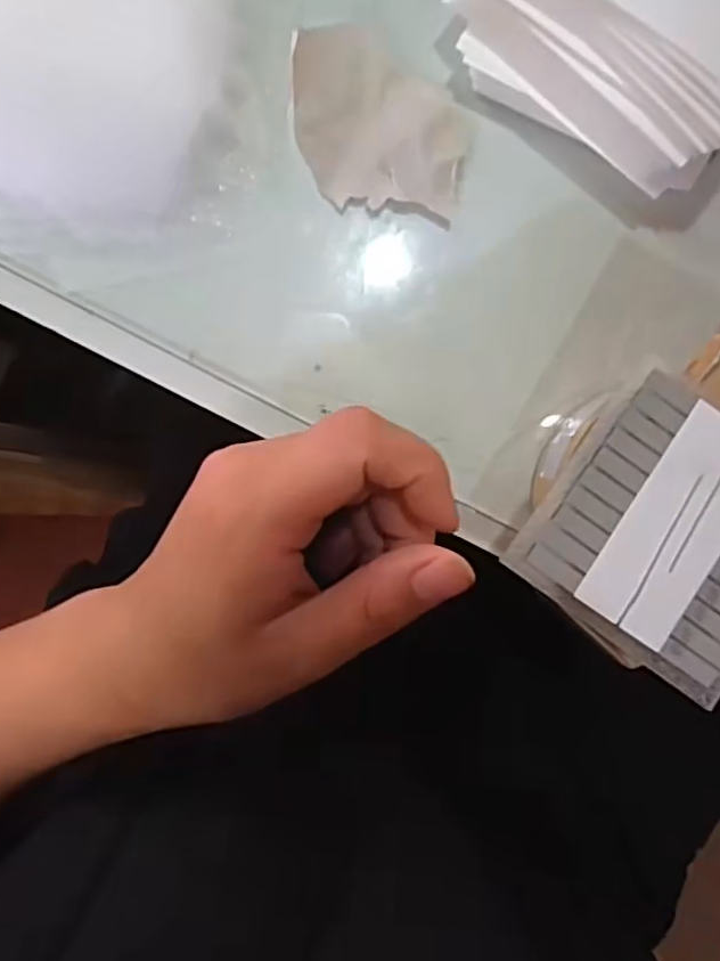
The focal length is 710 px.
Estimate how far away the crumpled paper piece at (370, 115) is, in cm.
28.0
